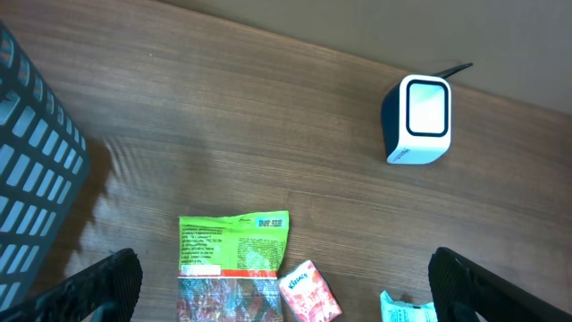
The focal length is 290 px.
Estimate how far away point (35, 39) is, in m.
0.43
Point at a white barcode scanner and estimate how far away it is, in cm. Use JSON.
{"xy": [416, 106], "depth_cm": 42.9}
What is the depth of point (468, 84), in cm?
56.3
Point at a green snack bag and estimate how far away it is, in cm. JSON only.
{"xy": [233, 246], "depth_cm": 36.3}
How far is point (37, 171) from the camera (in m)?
0.28
